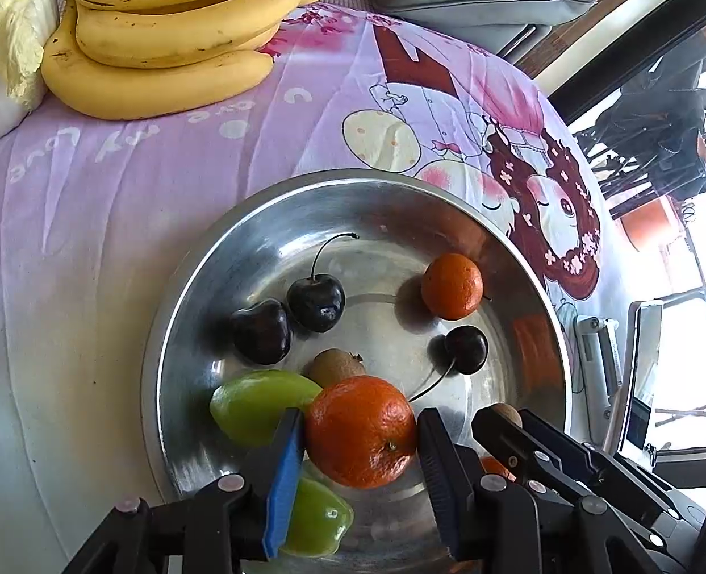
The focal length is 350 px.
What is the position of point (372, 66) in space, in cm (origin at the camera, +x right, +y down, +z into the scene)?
(1.7, -19.9, 26.7)

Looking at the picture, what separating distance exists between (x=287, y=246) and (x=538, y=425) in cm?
16.2

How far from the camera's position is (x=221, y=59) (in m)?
0.186

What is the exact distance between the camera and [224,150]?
0.186 m

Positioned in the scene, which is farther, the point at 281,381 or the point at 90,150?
the point at 90,150

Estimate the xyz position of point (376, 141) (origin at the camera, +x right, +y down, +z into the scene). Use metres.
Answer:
(0.016, -0.100, 0.225)

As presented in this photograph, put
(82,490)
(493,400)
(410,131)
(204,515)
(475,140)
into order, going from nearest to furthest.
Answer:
(204,515) → (82,490) → (493,400) → (410,131) → (475,140)

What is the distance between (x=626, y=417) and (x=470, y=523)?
24.2cm

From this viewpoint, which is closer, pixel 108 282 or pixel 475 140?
pixel 108 282

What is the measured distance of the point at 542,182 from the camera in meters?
0.288

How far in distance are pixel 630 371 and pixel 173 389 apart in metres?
0.300

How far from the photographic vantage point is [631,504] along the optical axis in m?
0.098

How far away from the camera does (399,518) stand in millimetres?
155

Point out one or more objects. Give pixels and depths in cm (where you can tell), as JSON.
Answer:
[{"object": "green fruit", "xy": [258, 407], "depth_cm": 12.6}, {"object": "printed cloth", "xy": [47, 256]}, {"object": "tangerine", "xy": [361, 431], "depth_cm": 9.9}]

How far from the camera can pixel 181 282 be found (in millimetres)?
130

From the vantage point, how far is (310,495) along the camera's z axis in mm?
123

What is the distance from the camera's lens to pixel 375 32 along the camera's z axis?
296mm

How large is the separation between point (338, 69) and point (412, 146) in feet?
0.323
